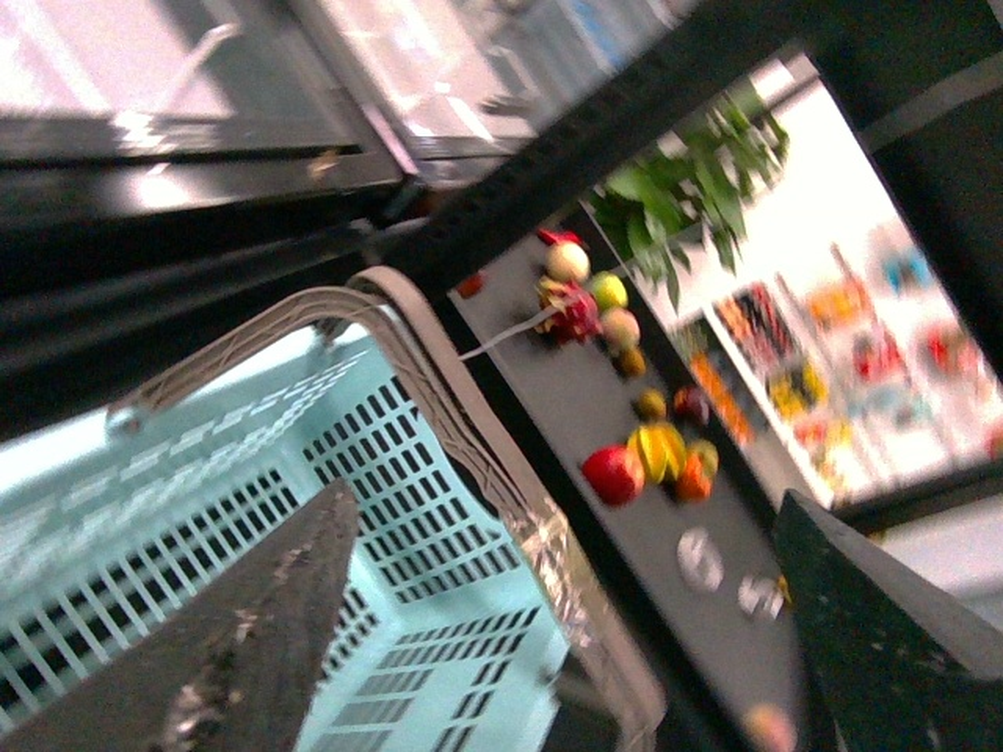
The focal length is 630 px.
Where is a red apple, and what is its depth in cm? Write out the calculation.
Position in the image: (615, 470)
Edges: (601, 450), (634, 499)
Size in the image = sqrt((634 - 601)**2 + (499 - 450)**2) = 59 px
True size ~ 9.3 cm
Distance from the camera = focal length * true size / size in the image = 630 * 9.3 / 59 = 99.3 cm
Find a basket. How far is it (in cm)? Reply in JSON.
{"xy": [472, 594], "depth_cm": 55.4}
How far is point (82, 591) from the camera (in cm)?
41.4
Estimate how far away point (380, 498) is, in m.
0.560
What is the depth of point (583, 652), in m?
0.285
